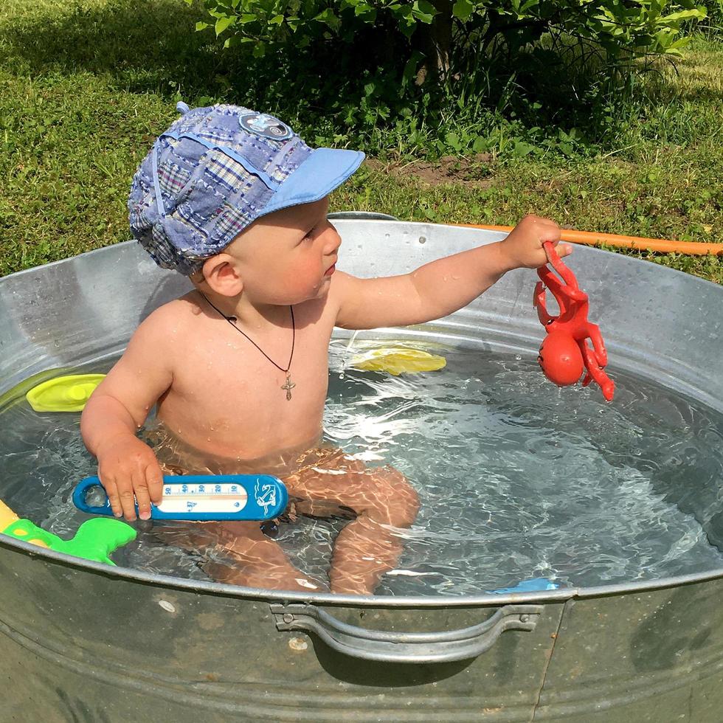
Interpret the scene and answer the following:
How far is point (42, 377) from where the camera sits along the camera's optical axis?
2.12 meters

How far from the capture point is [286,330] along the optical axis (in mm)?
1770

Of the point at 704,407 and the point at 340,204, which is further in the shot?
the point at 340,204

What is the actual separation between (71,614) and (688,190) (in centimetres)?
273

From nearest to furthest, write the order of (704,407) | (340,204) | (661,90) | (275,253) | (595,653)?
(595,653), (275,253), (704,407), (340,204), (661,90)

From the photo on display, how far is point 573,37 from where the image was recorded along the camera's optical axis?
444 cm

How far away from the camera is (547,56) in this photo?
4.02 m

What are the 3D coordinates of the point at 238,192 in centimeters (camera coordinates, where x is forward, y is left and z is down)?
(148, 19, -26)

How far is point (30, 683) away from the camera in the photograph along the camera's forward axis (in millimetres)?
1288

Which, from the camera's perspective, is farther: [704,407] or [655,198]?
[655,198]

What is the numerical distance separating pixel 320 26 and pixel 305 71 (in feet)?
0.61

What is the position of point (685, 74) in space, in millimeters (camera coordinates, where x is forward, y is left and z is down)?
(4754, -1605, -1419)

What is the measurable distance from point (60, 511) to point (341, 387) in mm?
726

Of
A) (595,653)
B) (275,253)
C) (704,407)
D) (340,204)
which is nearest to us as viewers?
(595,653)

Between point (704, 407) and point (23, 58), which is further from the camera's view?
point (23, 58)

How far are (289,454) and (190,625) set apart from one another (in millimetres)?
757

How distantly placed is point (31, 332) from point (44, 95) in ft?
7.57

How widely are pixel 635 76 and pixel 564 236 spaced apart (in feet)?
6.14

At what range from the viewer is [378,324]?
1.95 m

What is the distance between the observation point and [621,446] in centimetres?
202

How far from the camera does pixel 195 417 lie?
1.74 metres

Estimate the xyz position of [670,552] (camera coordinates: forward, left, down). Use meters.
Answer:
(1.71, -0.55, 0.34)

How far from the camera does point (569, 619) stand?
1.04 metres
